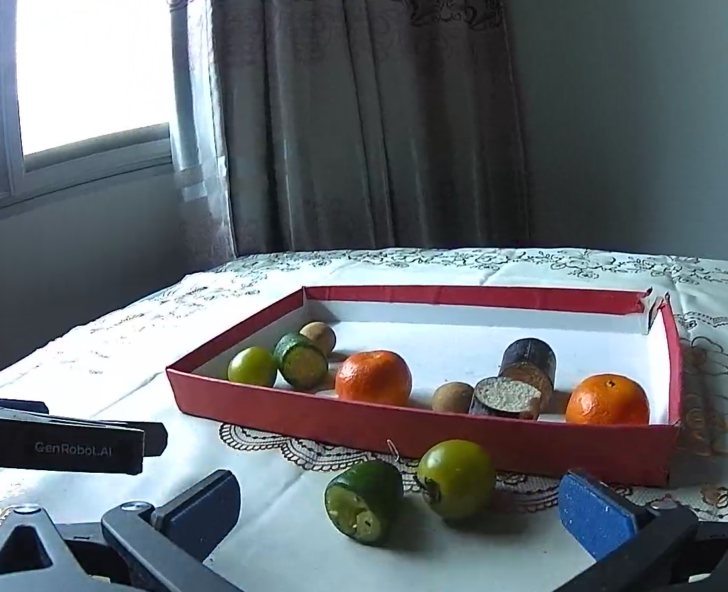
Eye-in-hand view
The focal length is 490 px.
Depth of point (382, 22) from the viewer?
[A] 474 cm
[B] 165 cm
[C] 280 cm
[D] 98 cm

D

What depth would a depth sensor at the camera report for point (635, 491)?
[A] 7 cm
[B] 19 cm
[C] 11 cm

B

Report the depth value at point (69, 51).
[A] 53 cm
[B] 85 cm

B

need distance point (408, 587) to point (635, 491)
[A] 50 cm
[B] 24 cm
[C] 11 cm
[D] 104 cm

C

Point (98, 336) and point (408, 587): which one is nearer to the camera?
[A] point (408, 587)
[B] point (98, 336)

A

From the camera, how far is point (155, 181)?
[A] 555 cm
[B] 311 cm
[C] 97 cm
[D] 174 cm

C

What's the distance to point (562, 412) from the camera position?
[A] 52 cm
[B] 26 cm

B

